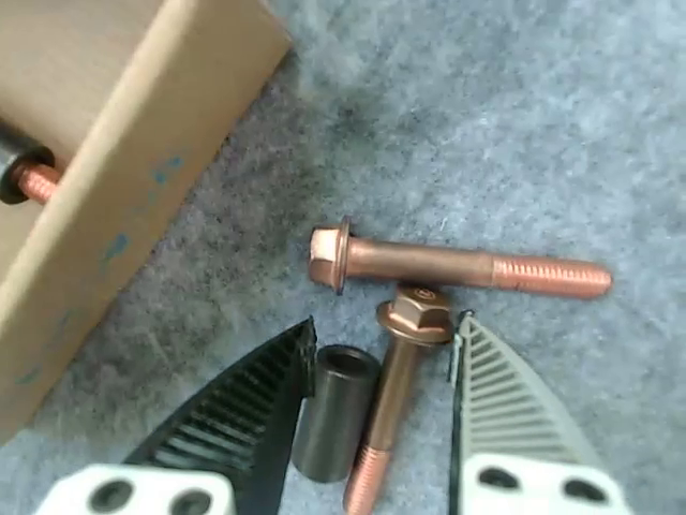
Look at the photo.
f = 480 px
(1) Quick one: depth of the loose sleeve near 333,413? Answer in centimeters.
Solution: The range from the camera to the loose sleeve near 333,413 is 14.1 cm.
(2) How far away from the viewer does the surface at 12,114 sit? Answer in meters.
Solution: Looking through the camera, the surface at 12,114 is about 0.150 m away.
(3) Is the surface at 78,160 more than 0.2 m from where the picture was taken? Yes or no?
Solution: no
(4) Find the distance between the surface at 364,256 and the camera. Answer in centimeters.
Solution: In camera coordinates, the surface at 364,256 has a depth of 13.5 cm.
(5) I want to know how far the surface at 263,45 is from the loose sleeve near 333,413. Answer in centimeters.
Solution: Measured in 3D, the distance from the surface at 263,45 to the loose sleeve near 333,413 is 10.0 cm.
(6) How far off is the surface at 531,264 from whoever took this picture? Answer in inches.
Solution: The camera sees the surface at 531,264 at a depth of 5.2 in.
